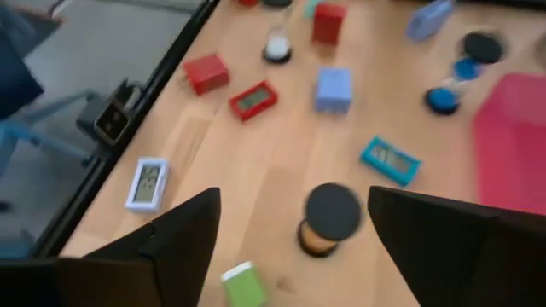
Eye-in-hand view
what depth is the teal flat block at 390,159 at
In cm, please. About 33.6 cm
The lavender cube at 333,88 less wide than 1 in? No
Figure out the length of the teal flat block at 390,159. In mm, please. About 63 mm
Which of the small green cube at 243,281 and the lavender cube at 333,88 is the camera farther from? The lavender cube
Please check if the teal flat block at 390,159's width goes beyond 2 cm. Yes
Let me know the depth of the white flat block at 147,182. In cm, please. About 32.5 cm
